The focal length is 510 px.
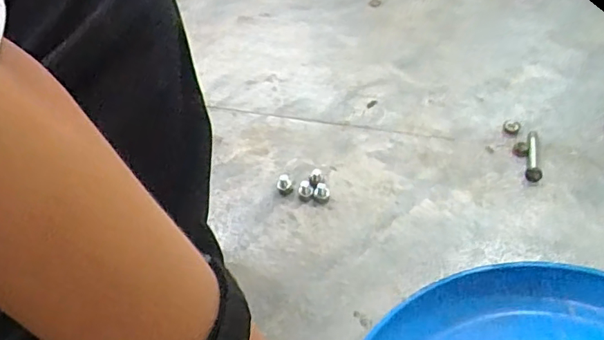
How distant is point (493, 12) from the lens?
25.10 inches

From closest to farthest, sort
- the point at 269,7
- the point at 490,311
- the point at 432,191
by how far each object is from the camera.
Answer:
the point at 490,311, the point at 432,191, the point at 269,7

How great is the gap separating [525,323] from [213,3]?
583mm

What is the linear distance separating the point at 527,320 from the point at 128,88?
318 mm

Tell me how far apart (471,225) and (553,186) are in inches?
3.37

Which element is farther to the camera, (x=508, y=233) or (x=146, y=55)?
(x=508, y=233)

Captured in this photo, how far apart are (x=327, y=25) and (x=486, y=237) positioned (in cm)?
36.9

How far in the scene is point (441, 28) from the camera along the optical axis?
0.635 meters

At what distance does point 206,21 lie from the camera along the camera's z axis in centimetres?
70.4

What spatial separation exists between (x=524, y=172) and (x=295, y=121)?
23.1 cm

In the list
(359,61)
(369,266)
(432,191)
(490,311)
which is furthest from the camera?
(359,61)

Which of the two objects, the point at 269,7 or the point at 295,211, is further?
the point at 269,7

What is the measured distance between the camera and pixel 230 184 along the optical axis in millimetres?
499

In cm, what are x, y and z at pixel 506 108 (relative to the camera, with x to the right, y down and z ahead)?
(20.9, -6.3, 52.5)

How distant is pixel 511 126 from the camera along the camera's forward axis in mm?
505

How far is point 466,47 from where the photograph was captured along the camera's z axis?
1.993ft

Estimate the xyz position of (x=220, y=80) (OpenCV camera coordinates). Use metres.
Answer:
(-0.096, -0.106, 0.607)

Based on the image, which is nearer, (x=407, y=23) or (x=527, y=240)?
(x=527, y=240)

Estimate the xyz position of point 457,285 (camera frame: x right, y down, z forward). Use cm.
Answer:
(11.2, 8.3, 37.1)

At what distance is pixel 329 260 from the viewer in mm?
425

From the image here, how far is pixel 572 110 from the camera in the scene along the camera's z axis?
1.686 feet

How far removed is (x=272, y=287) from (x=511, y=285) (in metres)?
0.180

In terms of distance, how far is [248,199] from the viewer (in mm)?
483
